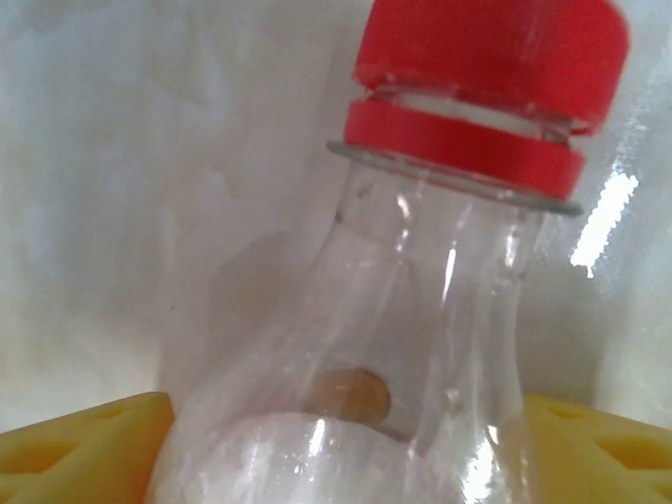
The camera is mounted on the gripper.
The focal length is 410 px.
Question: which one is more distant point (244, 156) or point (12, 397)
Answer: point (12, 397)

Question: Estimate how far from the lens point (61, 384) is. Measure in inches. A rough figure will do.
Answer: 5 in

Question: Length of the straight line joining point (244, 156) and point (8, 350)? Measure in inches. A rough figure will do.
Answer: 4 in

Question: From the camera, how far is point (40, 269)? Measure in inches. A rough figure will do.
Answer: 4 in

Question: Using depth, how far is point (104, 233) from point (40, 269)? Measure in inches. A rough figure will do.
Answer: 1 in

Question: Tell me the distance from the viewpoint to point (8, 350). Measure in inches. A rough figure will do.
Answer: 5 in

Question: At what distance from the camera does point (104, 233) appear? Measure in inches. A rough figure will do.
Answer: 4 in

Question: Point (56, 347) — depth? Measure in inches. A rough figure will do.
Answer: 5 in

